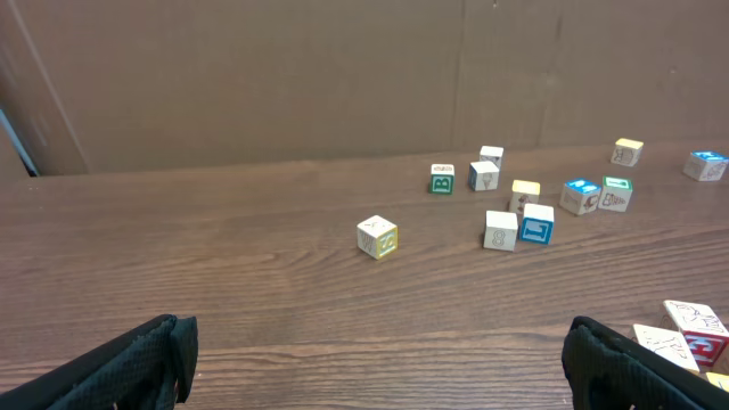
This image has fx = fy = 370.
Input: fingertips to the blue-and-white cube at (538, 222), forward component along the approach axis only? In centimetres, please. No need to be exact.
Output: 26 cm
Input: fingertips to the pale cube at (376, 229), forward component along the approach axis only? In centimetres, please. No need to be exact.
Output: 26 cm
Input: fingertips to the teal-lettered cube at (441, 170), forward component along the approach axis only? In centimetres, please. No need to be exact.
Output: 39 cm
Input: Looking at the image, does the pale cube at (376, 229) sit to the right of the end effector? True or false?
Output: true
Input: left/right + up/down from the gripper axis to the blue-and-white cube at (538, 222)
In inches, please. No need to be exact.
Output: 7 in to the right, then 4 in down
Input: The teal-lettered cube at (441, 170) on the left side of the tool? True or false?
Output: false
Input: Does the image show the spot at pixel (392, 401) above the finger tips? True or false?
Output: false
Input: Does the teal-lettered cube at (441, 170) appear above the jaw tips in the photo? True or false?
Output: true
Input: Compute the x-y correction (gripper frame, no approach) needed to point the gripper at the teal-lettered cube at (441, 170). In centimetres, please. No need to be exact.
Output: 10 cm to the right, then 10 cm down
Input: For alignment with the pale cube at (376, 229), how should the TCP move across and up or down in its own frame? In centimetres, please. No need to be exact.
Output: 1 cm to the right, then 12 cm down
